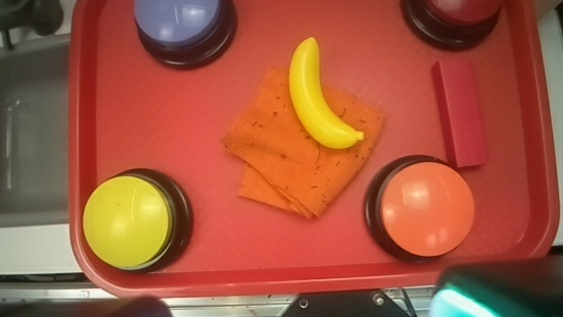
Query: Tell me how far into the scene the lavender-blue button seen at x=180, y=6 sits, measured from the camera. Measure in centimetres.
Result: 25.9 centimetres
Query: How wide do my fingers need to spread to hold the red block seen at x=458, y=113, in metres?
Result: 0.032 metres
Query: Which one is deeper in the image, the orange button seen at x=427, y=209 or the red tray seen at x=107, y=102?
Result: the red tray
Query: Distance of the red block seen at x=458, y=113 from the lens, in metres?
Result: 0.268 metres
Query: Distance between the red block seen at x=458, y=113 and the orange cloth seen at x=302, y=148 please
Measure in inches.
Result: 5.1 inches
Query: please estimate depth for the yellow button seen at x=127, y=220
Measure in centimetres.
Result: 24.7 centimetres
